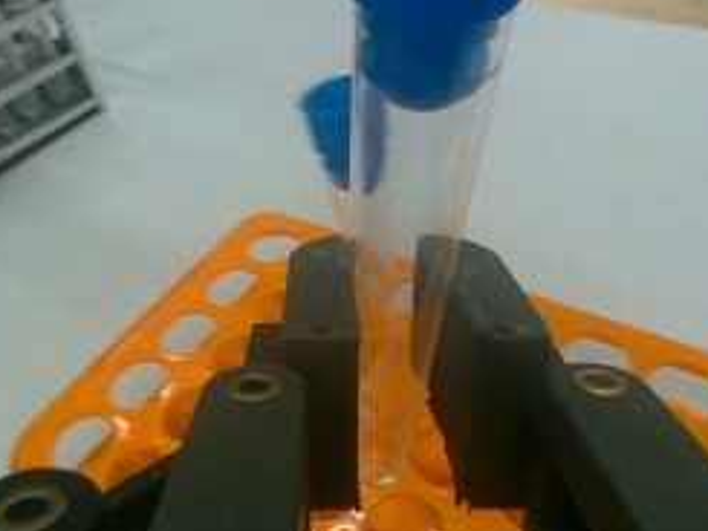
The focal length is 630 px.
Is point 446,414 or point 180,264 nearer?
point 446,414

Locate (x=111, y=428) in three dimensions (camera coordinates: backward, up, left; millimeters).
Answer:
(-175, -46, 69)

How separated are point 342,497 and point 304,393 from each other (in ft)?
0.07

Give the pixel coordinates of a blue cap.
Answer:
[429, 62]

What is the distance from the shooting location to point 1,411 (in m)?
0.24

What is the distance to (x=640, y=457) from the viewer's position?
0.203 ft

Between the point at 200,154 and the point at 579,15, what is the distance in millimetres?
270

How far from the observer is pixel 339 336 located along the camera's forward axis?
7.7cm

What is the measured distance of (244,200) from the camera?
0.32m

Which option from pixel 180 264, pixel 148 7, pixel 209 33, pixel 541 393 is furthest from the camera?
pixel 148 7

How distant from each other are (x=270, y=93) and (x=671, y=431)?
0.37 meters

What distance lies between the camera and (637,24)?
413mm

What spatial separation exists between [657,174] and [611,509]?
0.28 m

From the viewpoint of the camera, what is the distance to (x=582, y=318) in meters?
0.18

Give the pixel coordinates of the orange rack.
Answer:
[657,382]

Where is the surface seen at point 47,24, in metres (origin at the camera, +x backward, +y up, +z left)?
(-0.379, 0.145, 0.184)

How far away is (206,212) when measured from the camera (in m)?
0.32

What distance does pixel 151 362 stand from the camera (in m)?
0.19

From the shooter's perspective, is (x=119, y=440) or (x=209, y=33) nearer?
(x=119, y=440)
